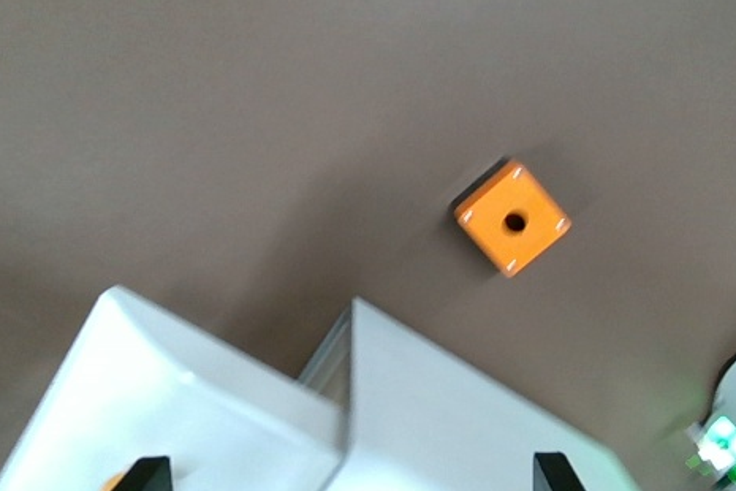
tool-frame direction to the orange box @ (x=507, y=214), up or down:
up
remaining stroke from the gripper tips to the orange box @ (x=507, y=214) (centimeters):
39.9
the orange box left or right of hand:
right
